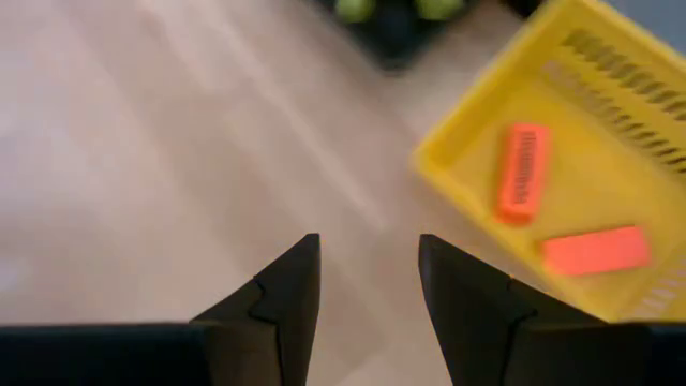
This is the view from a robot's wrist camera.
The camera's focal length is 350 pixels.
- How far forward is the yellow bin seen at (456, 161), measured from the fingertips along where the gripper points? A rough figure will do.
- 11 cm.
- How far to the side of the end effector does the yellow bin seen at (456, 161) lie? A rough figure will do.
- 6 cm right.
